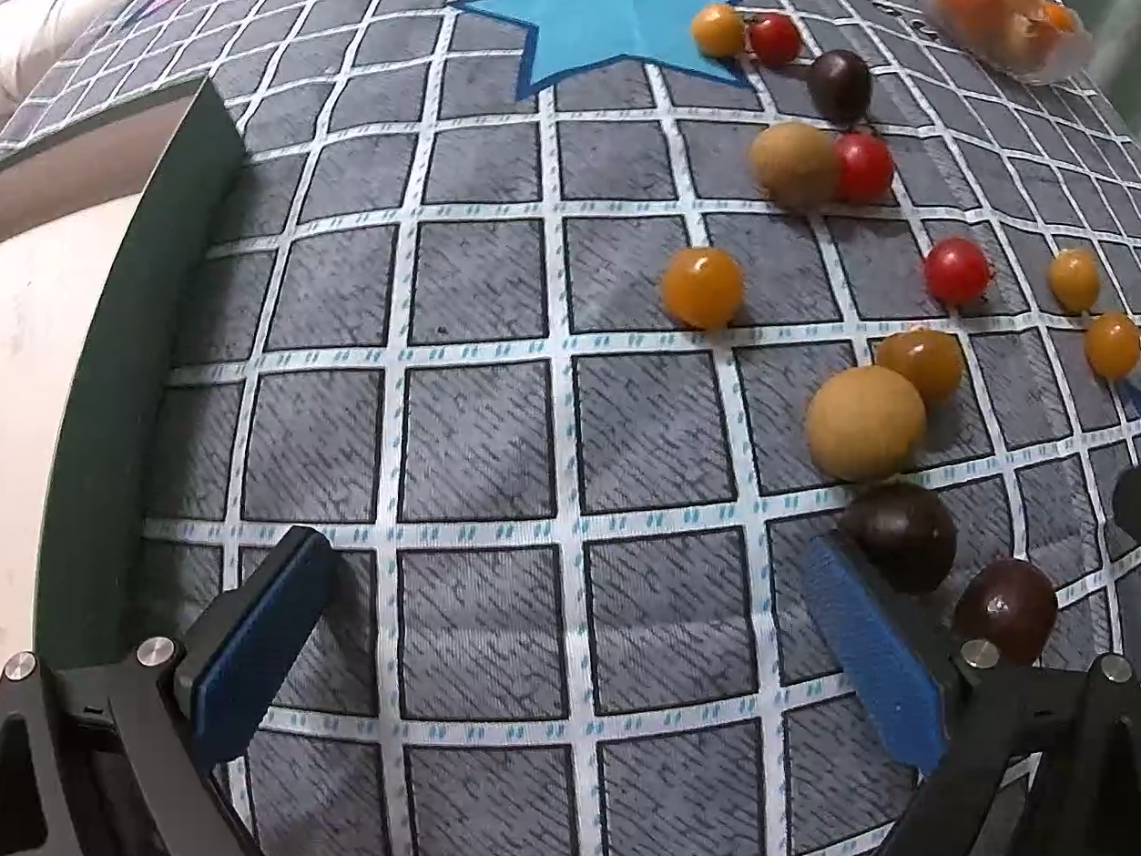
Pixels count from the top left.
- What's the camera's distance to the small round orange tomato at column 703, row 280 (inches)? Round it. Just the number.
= 5
